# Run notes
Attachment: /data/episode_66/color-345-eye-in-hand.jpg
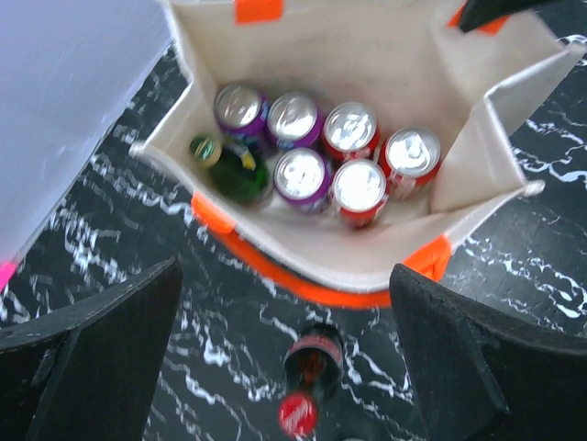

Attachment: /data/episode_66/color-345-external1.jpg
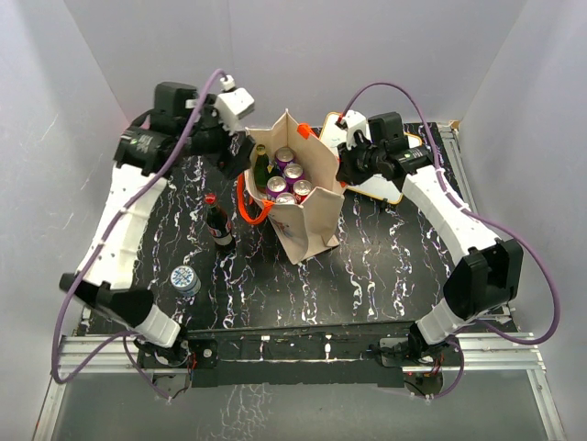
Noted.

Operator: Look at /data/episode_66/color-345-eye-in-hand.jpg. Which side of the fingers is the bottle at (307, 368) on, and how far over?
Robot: Right 2.0 cm
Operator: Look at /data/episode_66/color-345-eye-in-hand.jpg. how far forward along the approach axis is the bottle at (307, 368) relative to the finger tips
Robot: 2.4 cm
